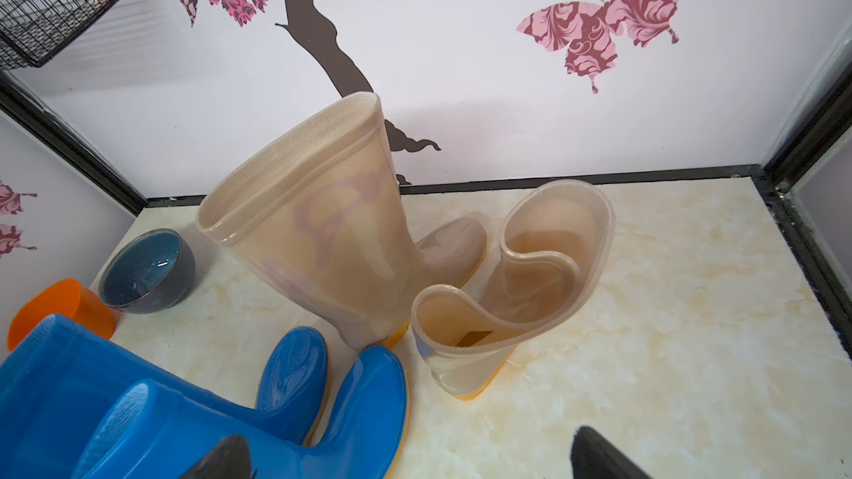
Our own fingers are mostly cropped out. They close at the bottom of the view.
<question>How far forward is the beige boot at pixel column 306, row 215, measured from the fingertips along where the gripper points? A rough figure will do. Say it as you would aloud.</question>
<answer>Nineteen centimetres</answer>
<question>Report the horizontal and vertical correction that brings the gripper in line with the beige boot at pixel column 306, row 215. A rough figure will do. Say it as you would aloud.</question>
<answer>Nine centimetres to the left, zero centimetres up</answer>
